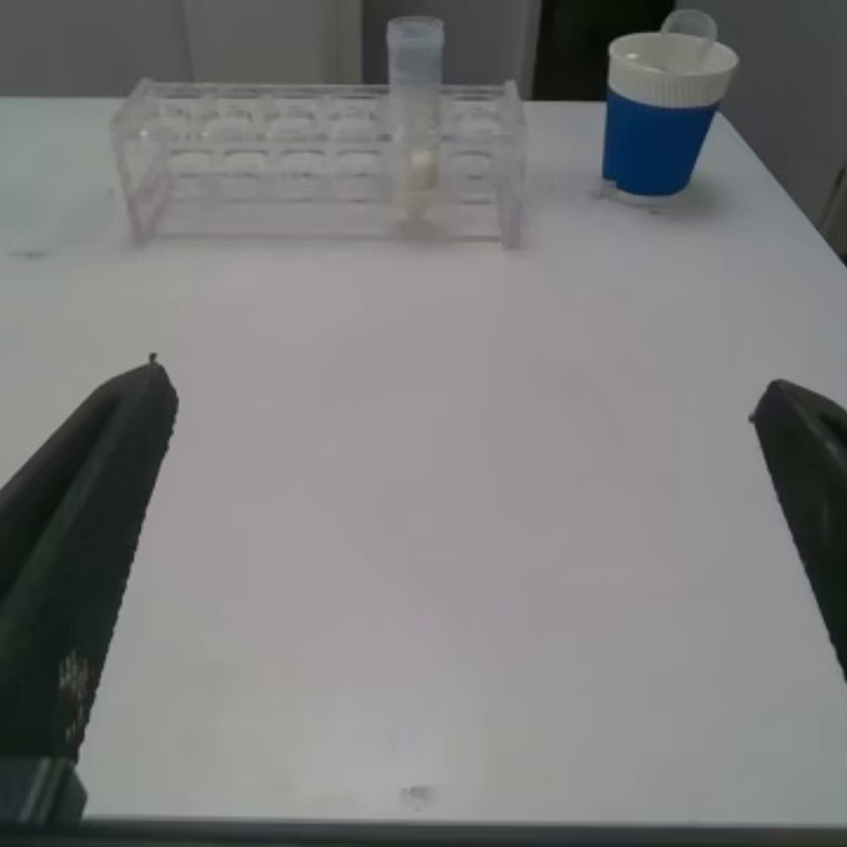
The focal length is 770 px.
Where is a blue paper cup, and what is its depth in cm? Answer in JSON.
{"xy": [659, 102], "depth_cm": 46.1}
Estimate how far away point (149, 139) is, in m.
0.45
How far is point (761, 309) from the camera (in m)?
0.42
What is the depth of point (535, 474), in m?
0.33
